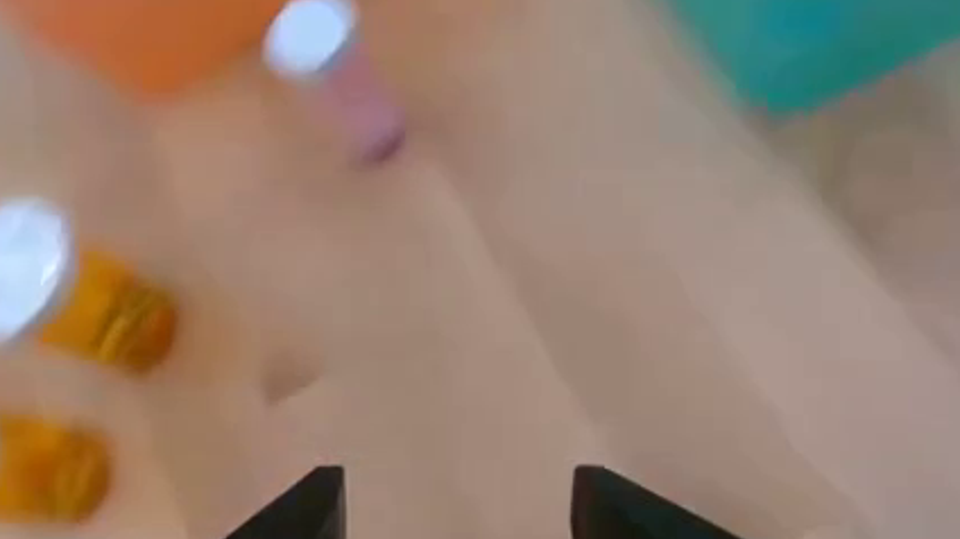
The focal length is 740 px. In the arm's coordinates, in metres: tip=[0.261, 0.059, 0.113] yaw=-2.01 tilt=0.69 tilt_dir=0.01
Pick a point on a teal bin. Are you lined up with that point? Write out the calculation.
Teal bin: pixel (804, 26)
Going straight down, the gripper lands at: (576, 528)
Gap right in the image: about 0.072 m
Gap up in the image: about 0.127 m
Image right, in the arm's axes = (cos(yaw), sin(yaw)) = (cos(-2.01), sin(-2.01)) = (-0.425, -0.905)
Image up, in the arm's axes = (-sin(yaw), cos(yaw)) = (0.905, -0.425)
Move = gap right * image right + gap up * image up = 0.072 * (-0.425, -0.905) + 0.127 * (0.905, -0.425) = (0.084, -0.119) m
Target = tip + move = (0.261, 0.059) + (0.084, -0.119) = (0.345, -0.060) m
Distance to move = sqrt(0.084^2 + (-0.119)^2) = 0.146 m
Lined up (within 0.02 m)? 0.146 >= 0.02, so no
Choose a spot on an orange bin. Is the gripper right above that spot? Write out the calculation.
Orange bin: pixel (150, 21)
Going straight down, the gripper lands at: (576, 528)
Gap right in the image: about -0.136 m
Gap up in the image: about 0.181 m
Image right, in the arm's axes = (cos(yaw), sin(yaw)) = (cos(-2.01), sin(-2.01)) = (-0.425, -0.905)
Image up, in the arm's axes = (-sin(yaw), cos(yaw)) = (0.905, -0.425)
Move = gap right * image right + gap up * image up = -0.136 * (-0.425, -0.905) + 0.181 * (0.905, -0.425) = (0.222, 0.046) m
Target = tip + move = (0.261, 0.059) + (0.222, 0.046) = (0.483, 0.105) m
Distance to move = sqrt(0.222^2 + 0.046^2) = 0.227 m
Lined up (within 0.02 m)? 0.227 >= 0.02, so no
